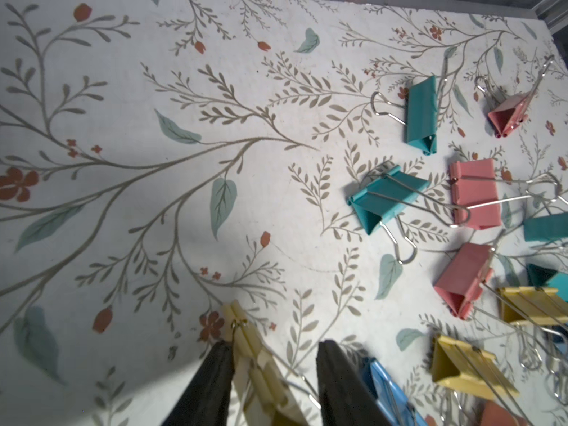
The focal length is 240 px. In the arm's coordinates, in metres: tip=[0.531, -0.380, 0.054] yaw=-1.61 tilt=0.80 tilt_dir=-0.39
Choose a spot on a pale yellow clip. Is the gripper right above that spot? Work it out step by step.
Pale yellow clip: at (251, 355)
Spot straight below the gripper: (271, 352)
Gap right in the image ≈ -0.009 m
Gap up in the image ≈ 0.001 m
Image right, in the arm's axes = (cos(yaw), sin(yaw)) = (cos(-1.61), sin(-1.61)) = (-0.039, -0.999)
Image up, in the arm's axes = (-sin(yaw), cos(yaw)) = (0.999, -0.039)
Move = gap right * image right + gap up * image up = -0.009 * (-0.039, -0.999) + 0.001 * (0.999, -0.039) = (0.001, 0.009) m
New position = tip + move = (0.531, -0.380) + (0.001, 0.009) = (0.532, -0.371) m
Length of the move = sqrt(0.001^2 + 0.009^2) = 0.009 m
Lined up (within 0.02 m)? 0.009 < 0.02, so yes
